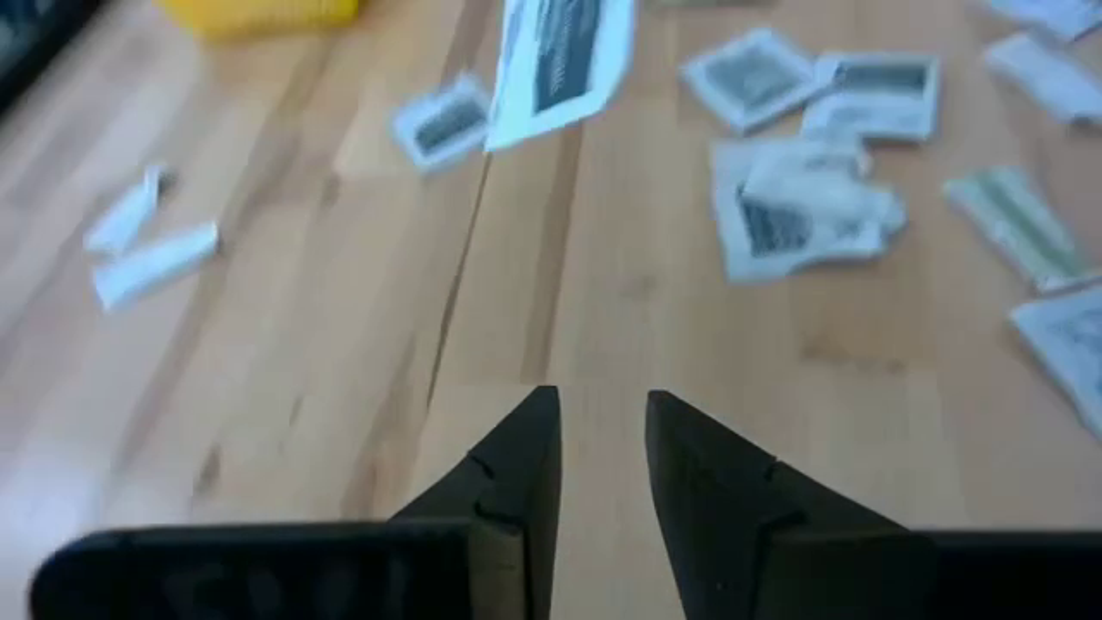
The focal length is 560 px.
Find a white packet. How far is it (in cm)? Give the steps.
Position in the image: (751, 78)
Edges: (704, 104), (806, 53)
Span in the image = √((806 − 704)² + (104 − 53)²) = 114 px
Real span ≈ 5.7 cm
Depth = focal length × real span ÷ span in the image = 560 × 5.7 ÷ 114 = 28.0 cm
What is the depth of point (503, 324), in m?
0.220
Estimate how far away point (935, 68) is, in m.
0.245
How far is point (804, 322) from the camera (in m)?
0.197
